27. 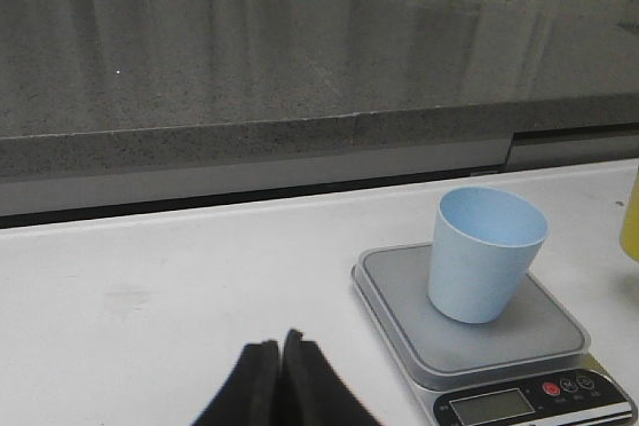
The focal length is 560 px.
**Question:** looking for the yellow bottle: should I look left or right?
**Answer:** Right.

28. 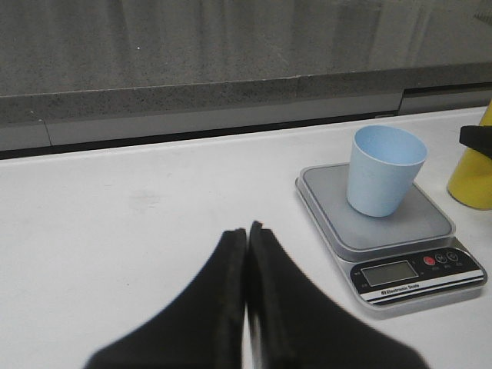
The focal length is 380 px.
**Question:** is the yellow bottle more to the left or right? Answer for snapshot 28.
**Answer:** Right.

